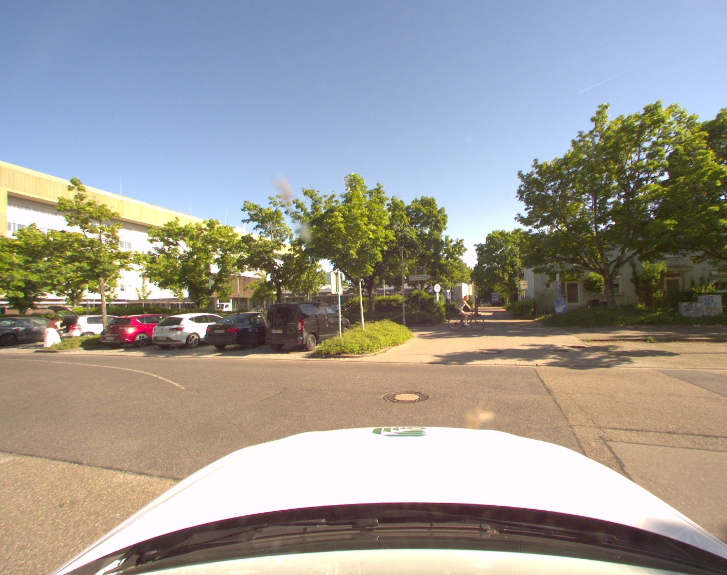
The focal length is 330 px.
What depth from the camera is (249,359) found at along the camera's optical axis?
37.4 feet

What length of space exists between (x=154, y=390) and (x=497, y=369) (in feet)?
24.4

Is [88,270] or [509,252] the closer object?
[88,270]

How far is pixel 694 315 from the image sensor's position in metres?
14.2

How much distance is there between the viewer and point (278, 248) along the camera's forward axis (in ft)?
81.6

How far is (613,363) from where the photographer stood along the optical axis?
7549mm

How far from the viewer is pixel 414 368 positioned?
26.4 feet

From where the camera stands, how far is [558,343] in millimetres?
10736

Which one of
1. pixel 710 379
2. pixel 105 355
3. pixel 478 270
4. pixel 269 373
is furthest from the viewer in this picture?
pixel 478 270

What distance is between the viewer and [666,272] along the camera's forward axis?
21.9 m

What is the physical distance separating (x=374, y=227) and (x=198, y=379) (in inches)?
261

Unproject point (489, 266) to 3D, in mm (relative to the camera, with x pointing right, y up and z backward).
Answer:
(18649, 3025, -47145)

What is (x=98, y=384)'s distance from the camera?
787cm

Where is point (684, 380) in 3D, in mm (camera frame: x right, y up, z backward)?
(6126, -1734, -5642)

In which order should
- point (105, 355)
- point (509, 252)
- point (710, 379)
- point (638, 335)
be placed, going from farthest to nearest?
1. point (509, 252)
2. point (105, 355)
3. point (638, 335)
4. point (710, 379)

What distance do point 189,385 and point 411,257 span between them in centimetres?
1555

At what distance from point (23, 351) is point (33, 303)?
26.5 metres

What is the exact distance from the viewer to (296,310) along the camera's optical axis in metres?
12.0

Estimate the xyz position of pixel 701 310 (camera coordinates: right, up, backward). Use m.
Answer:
(16.10, -1.05, -14.15)

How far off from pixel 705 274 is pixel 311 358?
2896 centimetres

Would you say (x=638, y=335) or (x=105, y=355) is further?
(x=105, y=355)

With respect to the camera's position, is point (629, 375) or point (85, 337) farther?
point (85, 337)

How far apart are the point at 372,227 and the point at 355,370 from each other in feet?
16.2
